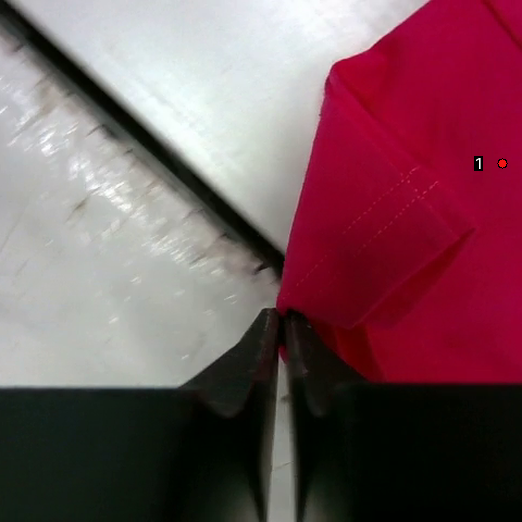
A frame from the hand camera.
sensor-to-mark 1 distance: 0.138 metres
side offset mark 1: Right by 0.072 metres
